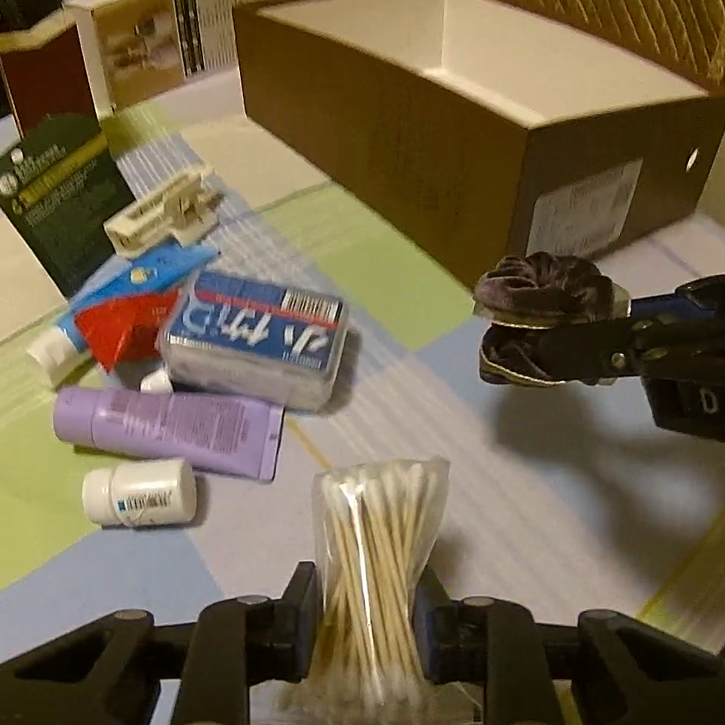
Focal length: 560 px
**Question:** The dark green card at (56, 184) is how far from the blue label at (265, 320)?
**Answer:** 19.1cm.

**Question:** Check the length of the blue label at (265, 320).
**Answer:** 7.6cm.

